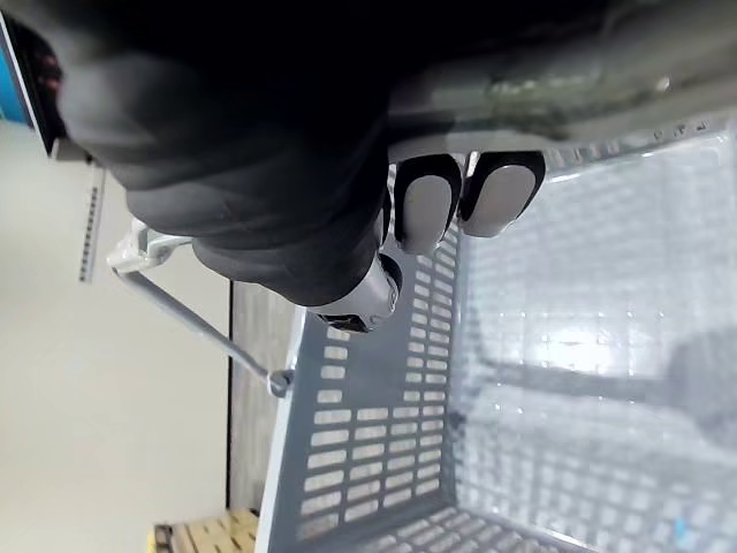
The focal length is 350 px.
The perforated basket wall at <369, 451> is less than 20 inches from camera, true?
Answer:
Yes
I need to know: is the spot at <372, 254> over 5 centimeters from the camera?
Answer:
Yes
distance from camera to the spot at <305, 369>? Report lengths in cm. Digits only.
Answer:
21.6
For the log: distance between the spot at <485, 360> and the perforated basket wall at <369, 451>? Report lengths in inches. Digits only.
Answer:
5.0
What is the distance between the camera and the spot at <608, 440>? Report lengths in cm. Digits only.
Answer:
24.0
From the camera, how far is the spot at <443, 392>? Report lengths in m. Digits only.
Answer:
0.314
